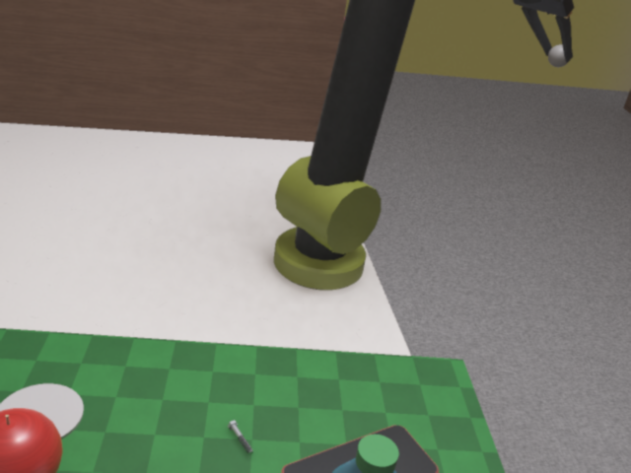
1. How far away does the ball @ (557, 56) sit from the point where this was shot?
116.4 centimetres
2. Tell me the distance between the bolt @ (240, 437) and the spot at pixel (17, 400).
23.6 centimetres
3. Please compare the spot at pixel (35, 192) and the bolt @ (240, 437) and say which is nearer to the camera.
the bolt @ (240, 437)
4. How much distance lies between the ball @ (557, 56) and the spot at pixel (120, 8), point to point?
82.3 centimetres
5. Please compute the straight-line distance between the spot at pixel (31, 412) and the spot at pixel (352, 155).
49.5 centimetres
